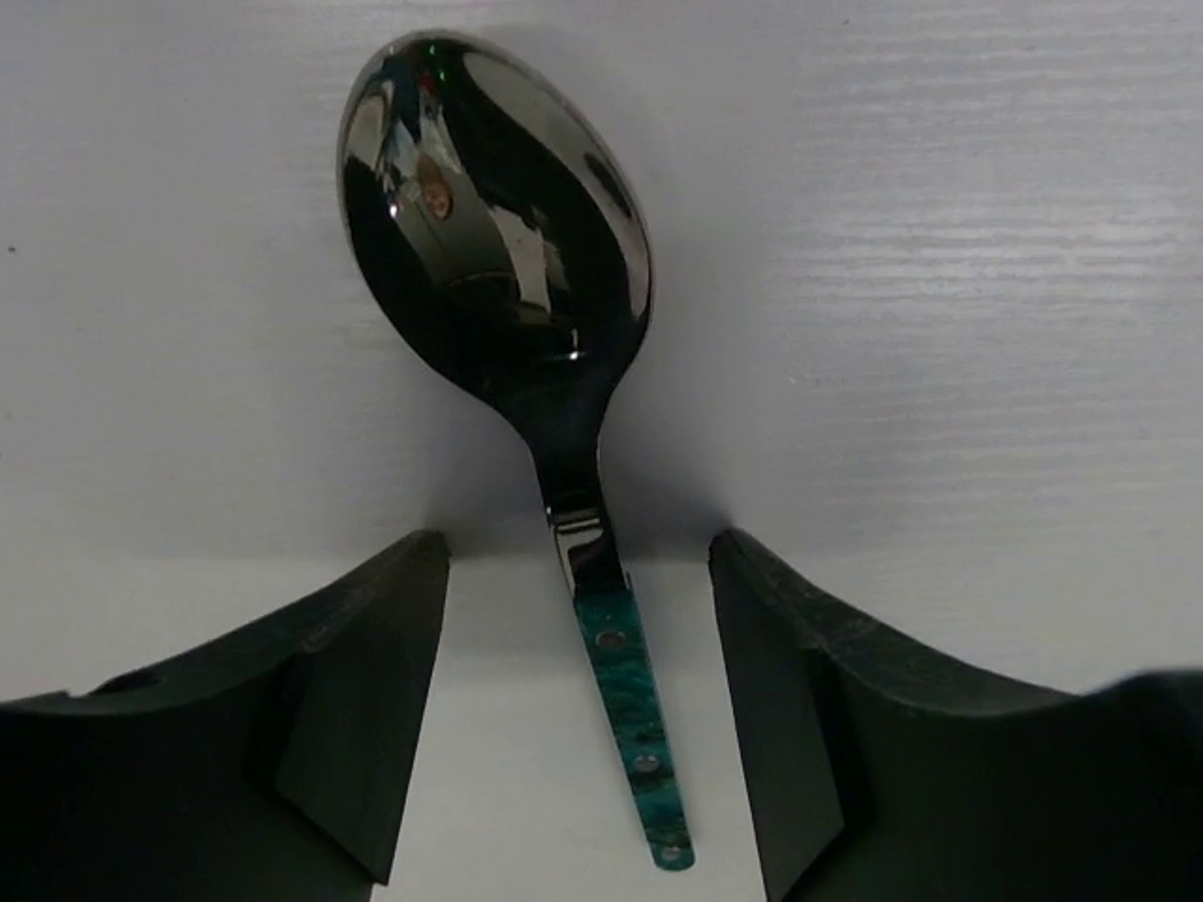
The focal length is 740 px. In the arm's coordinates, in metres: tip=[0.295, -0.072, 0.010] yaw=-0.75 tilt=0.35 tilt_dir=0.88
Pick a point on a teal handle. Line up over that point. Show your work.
Teal handle: pixel (608, 615)
Going straight down, the gripper lands at: (577, 541)
Offset right in the image ≈ 0.006 m
Offset up in the image ≈ -0.011 m
Image right, in the arm's axes = (cos(yaw), sin(yaw)) = (cos(-0.75), sin(-0.75)) = (0.732, -0.682)
Image up, in the arm's axes = (-sin(yaw), cos(yaw)) = (0.682, 0.732)
Move = offset right * image right + offset up * image up = 0.006 * (0.732, -0.682) + (-0.011) * (0.682, 0.732) = (-0.003, -0.012) m
New position = tip + move = (0.295, -0.072) + (-0.003, -0.012) = (0.292, -0.084) m
Length of the move = sqrt((-0.003)^2 + (-0.012)^2) = 0.012 m
Already lined up (within 0.02 m)? 0.012 < 0.02, so yes
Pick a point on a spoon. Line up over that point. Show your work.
Spoon: pixel (491, 217)
Going straight down, the gripper lands at: (577, 541)
Offset right in the image ≈ -0.008 m
Offset up in the image ≈ 0.069 m
Image right, in the arm's axes = (cos(yaw), sin(yaw)) = (cos(-0.75), sin(-0.75)) = (0.732, -0.682)
Image up, in the arm's axes = (-sin(yaw), cos(yaw)) = (0.682, 0.732)
Move = offset right * image right + offset up * image up = -0.008 * (0.732, -0.682) + 0.069 * (0.682, 0.732) = (0.041, 0.056) m
New position = tip + move = (0.295, -0.072) + (0.041, 0.056) = (0.336, -0.016) m
Length of the move = sqrt(0.041^2 + 0.056^2) = 0.069 m
Already lined up (within 0.02 m)? 0.069 >= 0.02, so no
